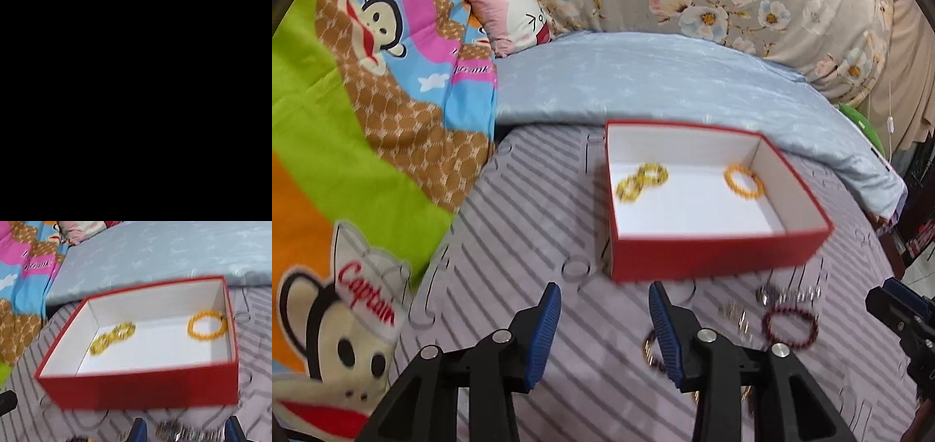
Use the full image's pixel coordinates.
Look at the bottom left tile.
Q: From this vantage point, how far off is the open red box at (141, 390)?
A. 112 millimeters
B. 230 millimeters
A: B
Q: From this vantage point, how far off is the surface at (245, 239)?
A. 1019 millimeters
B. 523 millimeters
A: B
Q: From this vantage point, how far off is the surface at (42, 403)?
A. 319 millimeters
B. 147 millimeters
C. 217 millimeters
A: A
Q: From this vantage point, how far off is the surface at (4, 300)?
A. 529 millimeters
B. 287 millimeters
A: A
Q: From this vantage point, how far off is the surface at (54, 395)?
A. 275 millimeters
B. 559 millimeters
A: A
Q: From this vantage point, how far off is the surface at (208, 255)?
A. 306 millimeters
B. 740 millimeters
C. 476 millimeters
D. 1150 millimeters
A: C
